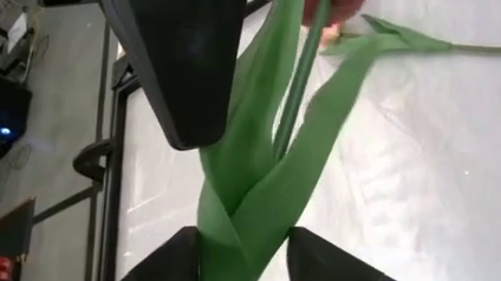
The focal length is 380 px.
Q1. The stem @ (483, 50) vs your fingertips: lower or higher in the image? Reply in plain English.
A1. The stem @ (483, 50) is higher in the image.

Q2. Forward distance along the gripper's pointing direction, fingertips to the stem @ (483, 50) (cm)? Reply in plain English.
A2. The gripper's remaining advance to be level with the stem @ (483, 50) is 24.0 cm.

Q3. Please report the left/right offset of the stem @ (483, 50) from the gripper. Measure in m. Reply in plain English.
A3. The lateral offset of the stem @ (483, 50) from the gripper fingertips is 0.220 m to the right.

